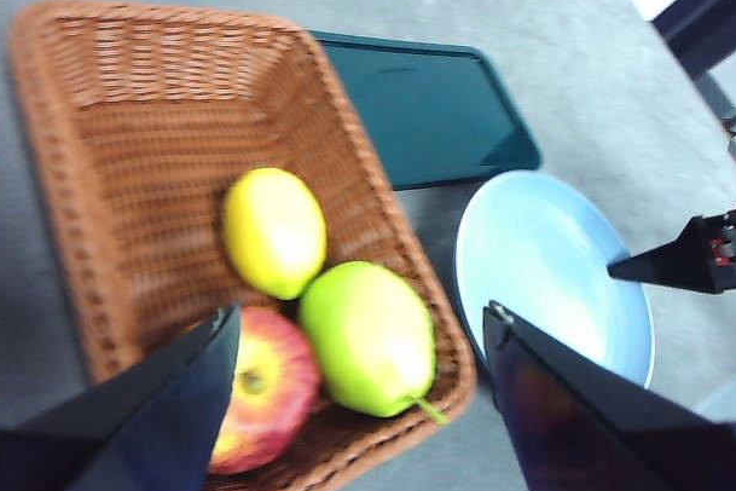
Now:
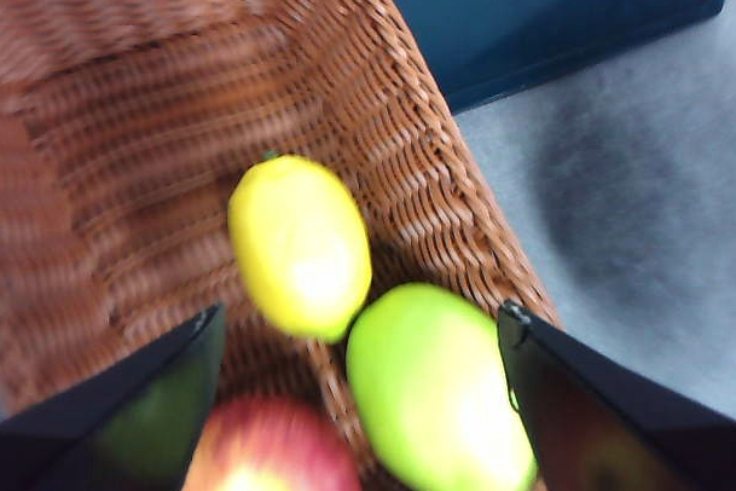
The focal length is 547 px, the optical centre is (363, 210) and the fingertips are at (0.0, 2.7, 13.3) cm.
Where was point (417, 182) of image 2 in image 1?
[356, 210]
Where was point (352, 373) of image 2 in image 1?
[304, 314]
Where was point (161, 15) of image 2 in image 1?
[184, 82]
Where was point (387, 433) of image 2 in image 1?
[331, 344]
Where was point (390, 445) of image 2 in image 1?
[333, 351]
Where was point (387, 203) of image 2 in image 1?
[331, 226]
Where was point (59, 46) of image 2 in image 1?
[111, 85]
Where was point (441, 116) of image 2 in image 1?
[376, 167]
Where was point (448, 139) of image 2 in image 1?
[380, 181]
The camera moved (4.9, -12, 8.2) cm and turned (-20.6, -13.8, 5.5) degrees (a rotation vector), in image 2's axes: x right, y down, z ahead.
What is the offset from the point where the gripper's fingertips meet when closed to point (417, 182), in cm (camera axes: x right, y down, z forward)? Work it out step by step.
In image 1: (356, 210)
Lens distortion: small
With the camera's turn undone = (356, 210) rotated by (20.6, 13.8, -5.5) degrees = (485, -5)
Parallax in y = -5 - 182 = -187 px
Pixels from centre = -5 - 210 = -215 px
Depth = (focal length * move down - pixels from centre * move ahead) / parallax = (547 * (-12) - (-215) * 8.2) / (-187) = (-6564 - (-1763)) / (-187) = -4801 / (-187) = 25.7 cm
Right of the camera = (x - centre x) * depth / focal length = (417 - 363) * 25.7 / 547 = 2.5 cm
Down from the camera = (y - centre y) * depth / focal length = (182 - 210) * 25.7 / 547 = -1.3 cm
From the fingertips = (right, down, depth) - fingertips = (2.5, -1.3, 25.7) - (0.0, 2.7, 13.3) = (2.5, -4.0, 12.4) cm
Between the fingers? no
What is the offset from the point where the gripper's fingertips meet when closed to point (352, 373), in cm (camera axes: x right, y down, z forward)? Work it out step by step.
In image 1: (304, 314)
Lens distortion: small
With the camera's turn undone = (304, 314) rotated by (20.6, 13.8, -5.5) degrees = (438, 113)
Parallax in y = 113 - 373 = -260 px
Pixels from centre = 113 - 210 = -97 px
Depth = (focal length * move down - pixels from centre * move ahead) / parallax = (547 * (-12) - (-97) * 8.2) / (-260) = (-6564 - (-795.4)) / (-260) = -5768.6 / (-260) = 22.2 cm
Right of the camera = (x - centre x) * depth / focal length = (352 - 363) * 22.2 / 547 = -0.4 cm
Down from the camera = (y - centre y) * depth / focal length = (373 - 210) * 22.2 / 547 = 6.6 cm
From the fingertips = (right, down, depth) - fingertips = (-0.4, 6.6, 22.2) - (0.0, 2.7, 13.3) = (-0.4, 3.9, 8.9) cm
Between the fingers? no
